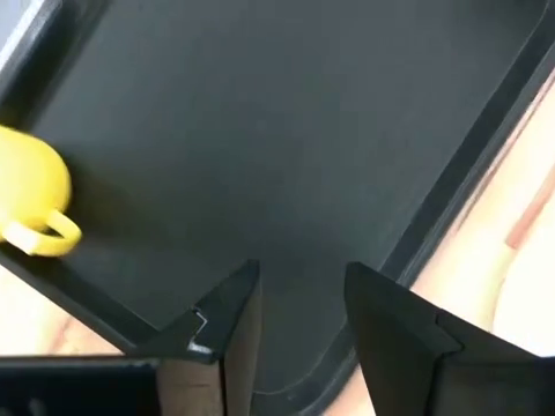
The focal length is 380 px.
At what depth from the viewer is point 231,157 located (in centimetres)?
31.7

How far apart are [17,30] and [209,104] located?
19.2 cm

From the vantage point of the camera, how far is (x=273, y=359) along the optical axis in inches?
11.89

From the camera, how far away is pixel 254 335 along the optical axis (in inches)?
3.65

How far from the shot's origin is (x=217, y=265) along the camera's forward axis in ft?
1.020

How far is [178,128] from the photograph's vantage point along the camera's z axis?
1.054ft

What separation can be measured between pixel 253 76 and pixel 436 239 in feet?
0.655

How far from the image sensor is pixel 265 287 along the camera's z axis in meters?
0.307

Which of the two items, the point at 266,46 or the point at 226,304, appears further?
the point at 266,46

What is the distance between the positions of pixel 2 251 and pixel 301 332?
252 millimetres

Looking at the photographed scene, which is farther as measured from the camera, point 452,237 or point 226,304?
point 452,237

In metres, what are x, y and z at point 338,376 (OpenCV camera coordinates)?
(0.045, 0.126, 0.279)

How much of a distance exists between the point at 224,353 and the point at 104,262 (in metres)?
0.294

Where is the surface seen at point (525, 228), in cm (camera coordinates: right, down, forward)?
(20.0, 1.6, 30.3)

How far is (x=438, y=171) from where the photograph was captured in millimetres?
306

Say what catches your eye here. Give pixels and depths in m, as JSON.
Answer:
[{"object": "mug", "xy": [21, 179], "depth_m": 0.250}]

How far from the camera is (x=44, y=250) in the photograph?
267 mm
